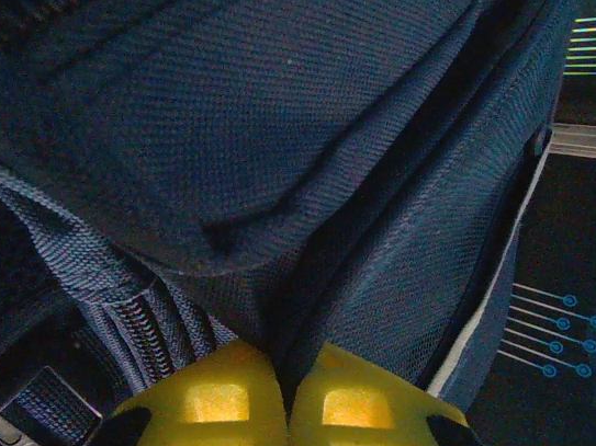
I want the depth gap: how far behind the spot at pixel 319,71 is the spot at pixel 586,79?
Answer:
~47.1cm.
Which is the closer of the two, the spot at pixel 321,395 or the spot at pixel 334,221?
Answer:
The spot at pixel 321,395.
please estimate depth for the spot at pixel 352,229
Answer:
~9.7cm.
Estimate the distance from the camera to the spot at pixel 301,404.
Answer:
~6.6cm.
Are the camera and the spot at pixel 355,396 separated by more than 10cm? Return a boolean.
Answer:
False
